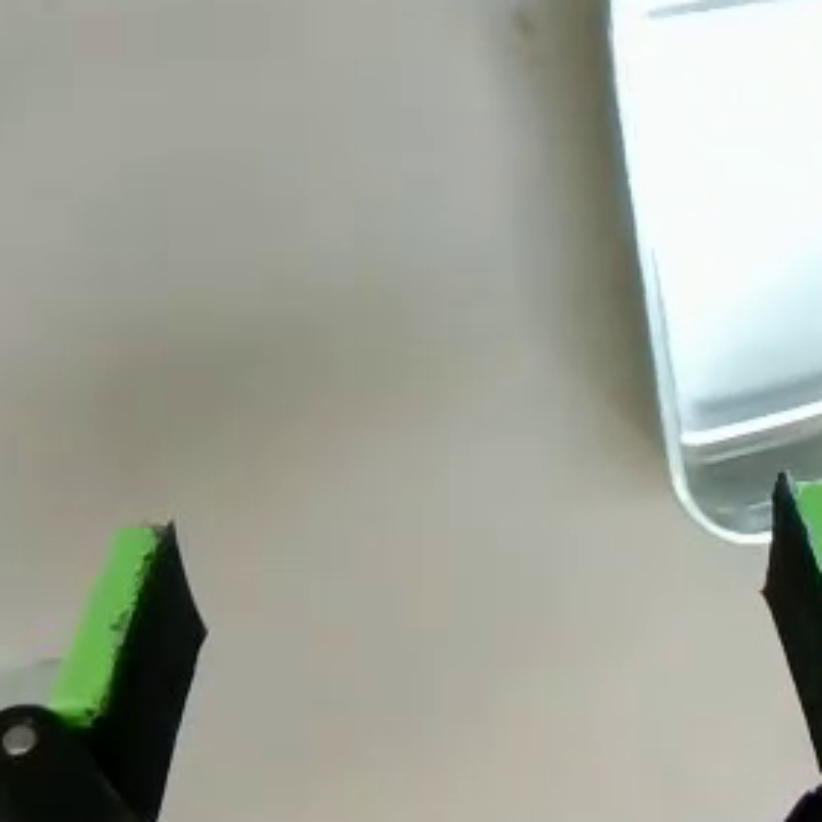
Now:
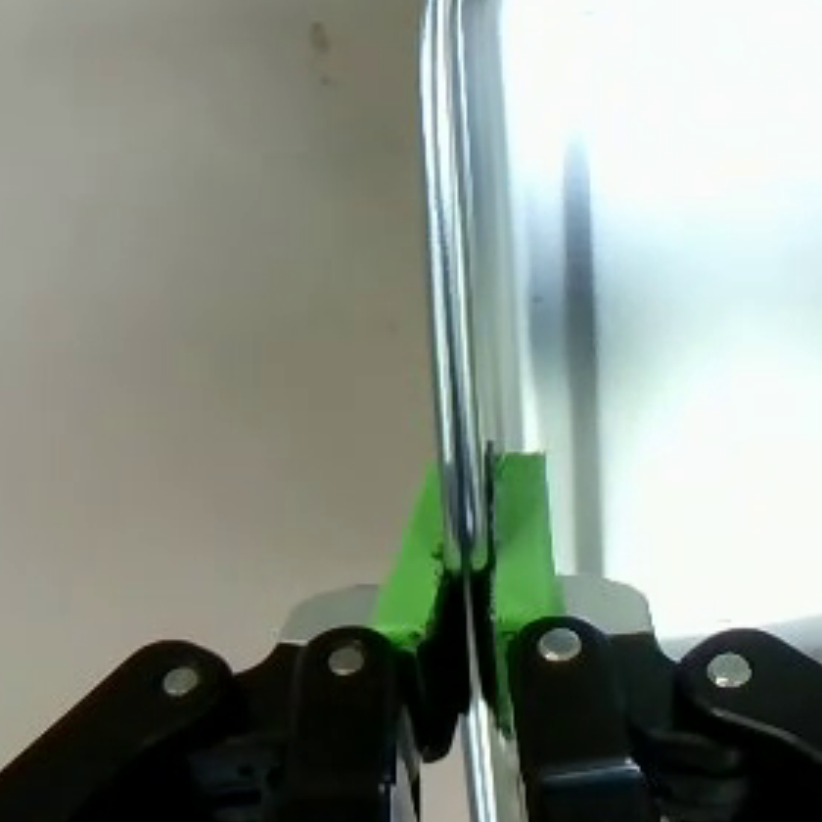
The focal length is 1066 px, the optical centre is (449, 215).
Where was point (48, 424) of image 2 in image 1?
[281, 447]
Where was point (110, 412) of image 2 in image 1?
[345, 424]
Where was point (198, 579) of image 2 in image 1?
[446, 576]
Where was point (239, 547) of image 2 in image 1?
[485, 537]
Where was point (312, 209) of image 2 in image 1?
[530, 195]
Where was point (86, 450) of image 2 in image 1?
[323, 467]
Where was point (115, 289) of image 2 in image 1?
[341, 299]
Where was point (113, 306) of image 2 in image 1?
[340, 317]
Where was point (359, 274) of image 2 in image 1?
[580, 252]
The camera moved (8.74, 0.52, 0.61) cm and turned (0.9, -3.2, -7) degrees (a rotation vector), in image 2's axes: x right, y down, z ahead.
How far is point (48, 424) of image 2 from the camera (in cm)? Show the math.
In image 1: (281, 447)
Lens distortion: too large to triangulate
Estimated depth ≈ 33.0 cm
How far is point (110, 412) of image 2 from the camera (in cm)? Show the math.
In image 1: (345, 424)
Lens distortion: too large to triangulate
Estimated depth ≈ 33.1 cm
